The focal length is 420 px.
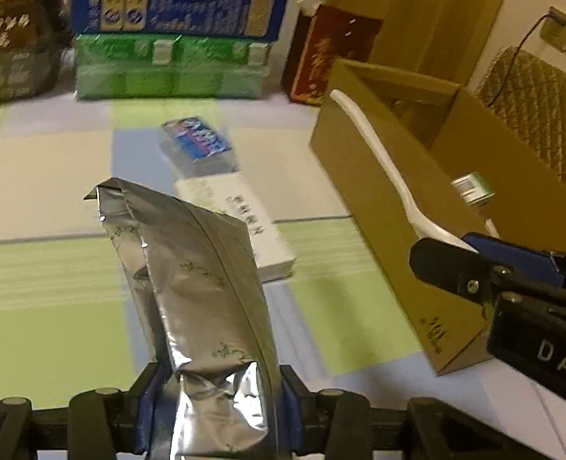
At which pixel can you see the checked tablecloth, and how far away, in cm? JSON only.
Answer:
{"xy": [13, 272], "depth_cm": 30.3}

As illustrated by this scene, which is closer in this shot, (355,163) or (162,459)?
(162,459)

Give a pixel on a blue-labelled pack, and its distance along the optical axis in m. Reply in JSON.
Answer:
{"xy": [198, 142], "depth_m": 0.446}

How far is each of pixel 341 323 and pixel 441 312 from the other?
88 mm

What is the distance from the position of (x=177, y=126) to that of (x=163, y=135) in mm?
19

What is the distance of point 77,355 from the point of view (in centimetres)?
27.1

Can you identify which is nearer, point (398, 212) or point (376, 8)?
point (398, 212)

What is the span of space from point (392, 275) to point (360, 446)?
34.3 cm

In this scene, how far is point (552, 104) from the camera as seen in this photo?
30.47 inches

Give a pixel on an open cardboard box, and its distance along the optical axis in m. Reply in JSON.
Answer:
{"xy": [381, 221], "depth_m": 0.415}

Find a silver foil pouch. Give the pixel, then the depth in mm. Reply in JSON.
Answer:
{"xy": [189, 283], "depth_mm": 119}

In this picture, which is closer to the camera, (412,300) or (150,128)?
(412,300)

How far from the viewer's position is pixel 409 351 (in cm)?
35.7

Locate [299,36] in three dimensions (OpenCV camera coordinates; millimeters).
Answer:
(32, -287, 588)

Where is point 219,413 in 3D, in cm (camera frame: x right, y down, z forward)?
(-1.5, 4.7, 10.0)

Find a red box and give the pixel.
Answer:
(329, 53)

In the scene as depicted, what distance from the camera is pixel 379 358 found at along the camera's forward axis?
343mm

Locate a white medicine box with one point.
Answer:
(259, 233)

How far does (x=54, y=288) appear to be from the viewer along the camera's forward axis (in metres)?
0.306

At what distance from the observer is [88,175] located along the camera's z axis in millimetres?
411

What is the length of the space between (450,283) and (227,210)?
0.258 m

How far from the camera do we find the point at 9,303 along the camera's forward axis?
0.282 metres

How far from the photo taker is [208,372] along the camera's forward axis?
0.104 m
